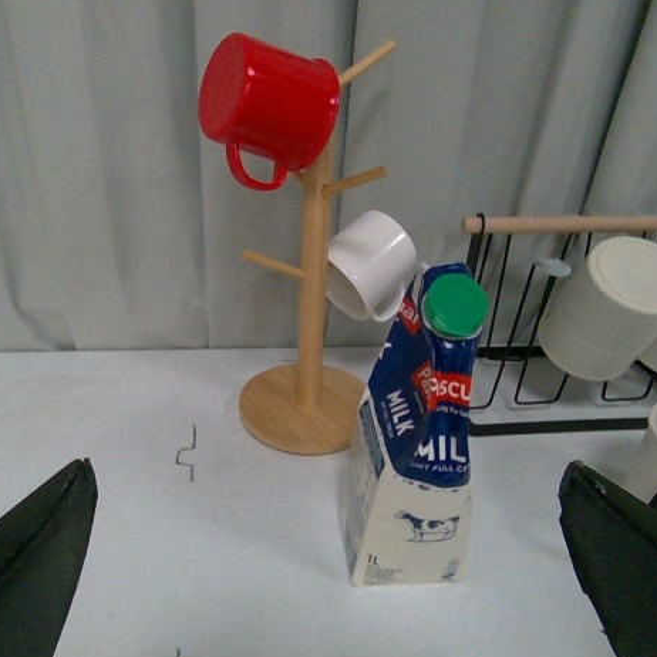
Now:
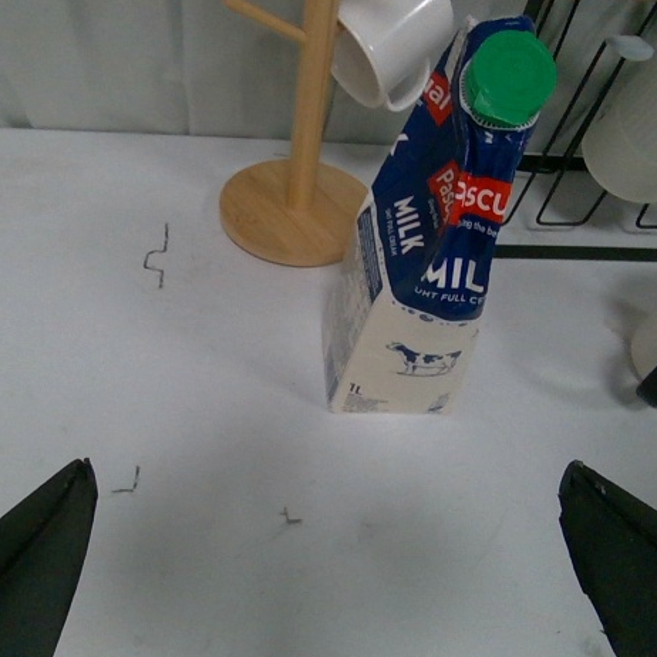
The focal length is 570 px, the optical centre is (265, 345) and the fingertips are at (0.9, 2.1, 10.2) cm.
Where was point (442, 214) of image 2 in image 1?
[426, 402]
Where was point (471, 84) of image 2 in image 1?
[429, 310]
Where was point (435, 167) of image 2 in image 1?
[416, 365]
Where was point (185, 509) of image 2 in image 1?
out of view
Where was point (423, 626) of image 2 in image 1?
out of view
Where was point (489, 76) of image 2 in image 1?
[441, 304]
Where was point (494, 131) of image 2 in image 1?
[451, 340]
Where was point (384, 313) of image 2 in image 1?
[389, 486]
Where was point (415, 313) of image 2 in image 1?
[414, 484]
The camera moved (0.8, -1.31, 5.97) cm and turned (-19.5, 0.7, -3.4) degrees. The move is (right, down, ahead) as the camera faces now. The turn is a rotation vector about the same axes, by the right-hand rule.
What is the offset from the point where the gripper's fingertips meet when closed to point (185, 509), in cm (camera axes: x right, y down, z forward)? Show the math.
Match in image 1: out of view, so can't triangulate
Estimated depth ≈ 29.9 cm
Right of the camera = (x - centre x) · depth / focal length = (185 - 265) · 29.9 / 570 = -4.2 cm
Down from the camera = (y - centre y) · depth / focal length = (509 - 345) · 29.9 / 570 = 8.6 cm
From the fingertips = (right, down, depth) - fingertips = (-4.2, 8.6, 29.9) - (0.9, 2.1, 10.2) = (-5.1, 6.5, 19.7) cm
Is that point where the fingertips would close? no
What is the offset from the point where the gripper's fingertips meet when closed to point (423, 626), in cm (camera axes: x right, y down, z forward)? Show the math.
Match in image 1: out of view, so can't triangulate
Estimated depth ≈ 26.8 cm
Right of the camera = (x - centre x) · depth / focal length = (423 - 265) · 26.8 / 570 = 7.4 cm
Down from the camera = (y - centre y) · depth / focal length = (626 - 345) · 26.8 / 570 = 13.2 cm
From the fingertips = (right, down, depth) - fingertips = (7.4, 13.2, 26.8) - (0.9, 2.1, 10.2) = (6.5, 11.1, 16.6) cm
Is that point where the fingertips would close? no
